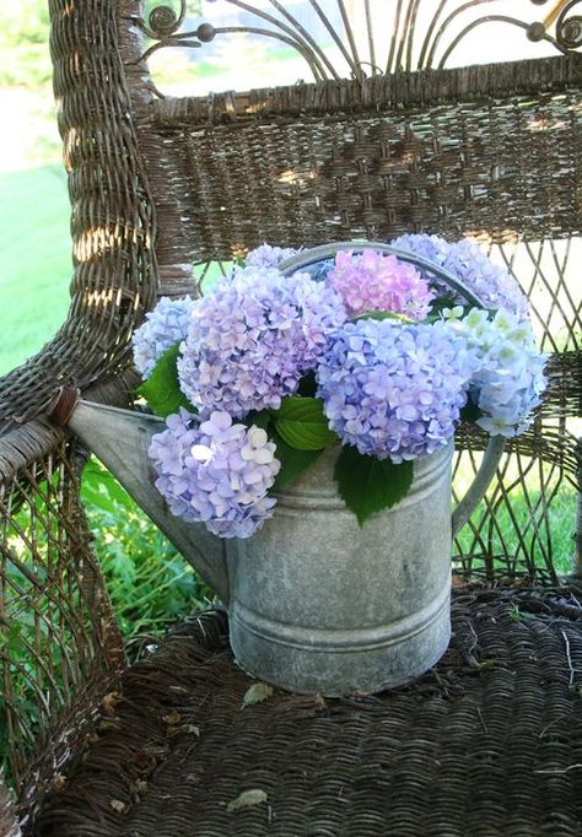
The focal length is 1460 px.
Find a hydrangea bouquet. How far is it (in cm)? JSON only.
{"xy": [329, 374], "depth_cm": 128.9}
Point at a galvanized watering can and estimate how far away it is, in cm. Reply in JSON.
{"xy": [316, 559], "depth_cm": 141.6}
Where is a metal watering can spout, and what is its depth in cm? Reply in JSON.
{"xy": [139, 481], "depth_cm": 146.5}
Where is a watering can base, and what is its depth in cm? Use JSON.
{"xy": [344, 660], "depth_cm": 146.1}
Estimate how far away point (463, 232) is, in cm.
164.4
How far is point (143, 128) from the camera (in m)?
1.632
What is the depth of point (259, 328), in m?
1.291
